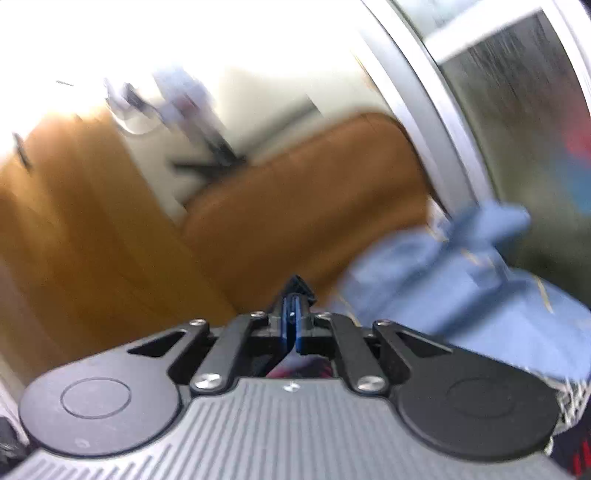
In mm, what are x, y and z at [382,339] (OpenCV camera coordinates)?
(27, 30, 87)

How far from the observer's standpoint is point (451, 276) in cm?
26.6

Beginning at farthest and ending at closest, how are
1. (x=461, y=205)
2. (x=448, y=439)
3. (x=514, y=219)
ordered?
(x=461, y=205)
(x=514, y=219)
(x=448, y=439)

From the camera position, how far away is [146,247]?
330mm

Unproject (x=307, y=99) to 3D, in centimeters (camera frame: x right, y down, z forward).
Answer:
(0.8, -20.5, 32.3)

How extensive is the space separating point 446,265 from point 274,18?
0.411m

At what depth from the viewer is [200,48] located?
0.294 m

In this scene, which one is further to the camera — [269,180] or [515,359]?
[269,180]

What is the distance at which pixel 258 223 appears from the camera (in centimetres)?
33.0

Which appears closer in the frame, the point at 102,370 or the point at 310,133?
the point at 102,370

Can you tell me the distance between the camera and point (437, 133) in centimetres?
26.1

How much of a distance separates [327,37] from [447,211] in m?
0.290

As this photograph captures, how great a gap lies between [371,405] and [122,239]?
0.385 meters

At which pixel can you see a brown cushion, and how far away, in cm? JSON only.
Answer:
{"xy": [314, 207], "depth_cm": 33.3}

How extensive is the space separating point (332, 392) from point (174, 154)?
34.8 centimetres

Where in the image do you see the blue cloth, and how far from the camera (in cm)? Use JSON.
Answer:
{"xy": [461, 295], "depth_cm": 23.4}

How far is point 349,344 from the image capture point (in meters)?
0.081

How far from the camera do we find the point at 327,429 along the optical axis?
0.049 meters

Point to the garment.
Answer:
[297, 284]

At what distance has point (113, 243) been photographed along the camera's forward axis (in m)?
0.325
